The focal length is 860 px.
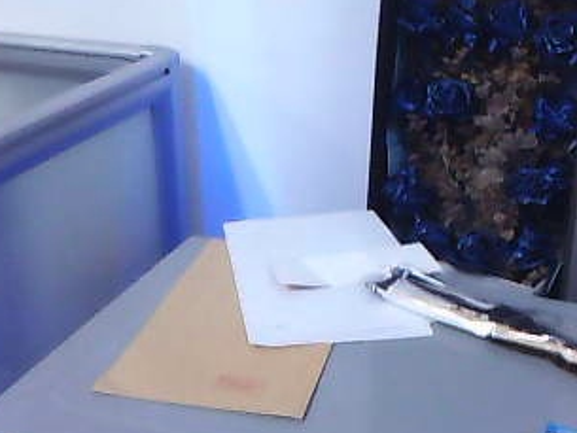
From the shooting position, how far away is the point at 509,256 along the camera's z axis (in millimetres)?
851

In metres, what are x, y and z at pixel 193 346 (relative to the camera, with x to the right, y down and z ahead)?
(-0.068, 0.094, 0.647)

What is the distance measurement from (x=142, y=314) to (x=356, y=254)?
0.192 metres

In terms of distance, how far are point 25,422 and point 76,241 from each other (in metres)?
0.377

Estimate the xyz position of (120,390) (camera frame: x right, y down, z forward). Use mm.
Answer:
(-111, 115, 603)

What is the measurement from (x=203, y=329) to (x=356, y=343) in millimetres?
116

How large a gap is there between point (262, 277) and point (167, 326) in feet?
0.313

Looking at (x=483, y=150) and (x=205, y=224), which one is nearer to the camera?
(x=483, y=150)

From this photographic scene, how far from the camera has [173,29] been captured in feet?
3.485

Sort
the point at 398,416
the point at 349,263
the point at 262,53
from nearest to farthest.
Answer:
the point at 398,416 → the point at 349,263 → the point at 262,53

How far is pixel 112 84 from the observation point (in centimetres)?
94.0

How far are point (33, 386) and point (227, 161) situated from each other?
0.542 metres

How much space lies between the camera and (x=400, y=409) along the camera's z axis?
57.5 cm

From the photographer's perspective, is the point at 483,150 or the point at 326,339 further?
the point at 483,150

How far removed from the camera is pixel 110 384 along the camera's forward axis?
24.00 inches

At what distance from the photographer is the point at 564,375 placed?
23.77 inches

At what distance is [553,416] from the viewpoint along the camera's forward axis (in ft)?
1.849

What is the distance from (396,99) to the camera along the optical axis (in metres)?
0.876

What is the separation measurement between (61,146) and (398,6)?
0.362 meters

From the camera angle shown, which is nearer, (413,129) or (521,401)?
(521,401)

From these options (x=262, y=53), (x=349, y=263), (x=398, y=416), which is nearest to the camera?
(x=398, y=416)

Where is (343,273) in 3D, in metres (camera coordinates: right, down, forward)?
(0.047, 0.048, 0.732)

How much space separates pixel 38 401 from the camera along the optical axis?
0.597 m
